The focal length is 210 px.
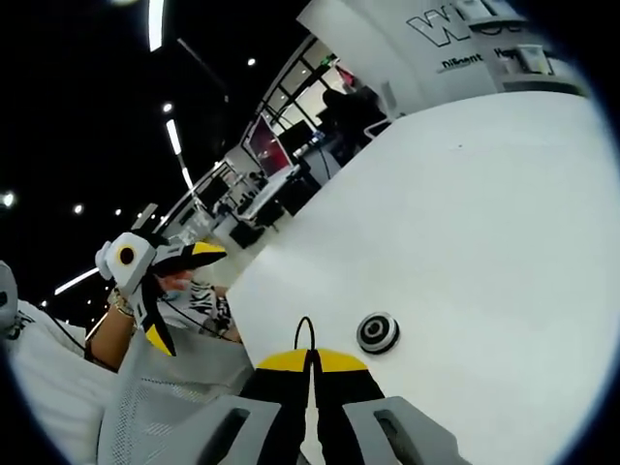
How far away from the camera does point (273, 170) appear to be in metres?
0.821

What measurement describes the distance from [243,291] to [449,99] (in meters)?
1.943

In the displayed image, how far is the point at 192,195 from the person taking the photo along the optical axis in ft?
14.031

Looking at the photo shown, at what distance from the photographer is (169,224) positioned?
4.199 m

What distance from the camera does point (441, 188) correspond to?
289mm

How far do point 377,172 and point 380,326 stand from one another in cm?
44.0

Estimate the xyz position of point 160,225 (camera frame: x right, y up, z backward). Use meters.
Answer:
(-3.848, 0.529, -4.115)

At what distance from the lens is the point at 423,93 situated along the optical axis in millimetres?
1226

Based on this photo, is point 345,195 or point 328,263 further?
point 345,195

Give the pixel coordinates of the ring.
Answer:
(305, 334)

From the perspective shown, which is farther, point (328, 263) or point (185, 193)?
point (185, 193)

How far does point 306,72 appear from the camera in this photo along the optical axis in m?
2.531

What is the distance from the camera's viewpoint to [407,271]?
230 mm

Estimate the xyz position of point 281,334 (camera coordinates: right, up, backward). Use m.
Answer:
(-0.047, -0.135, -0.288)

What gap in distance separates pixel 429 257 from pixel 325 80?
11.607 ft

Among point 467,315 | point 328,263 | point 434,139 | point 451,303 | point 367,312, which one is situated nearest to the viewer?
point 467,315

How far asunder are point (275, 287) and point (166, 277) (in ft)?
0.706

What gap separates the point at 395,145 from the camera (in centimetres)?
57.5
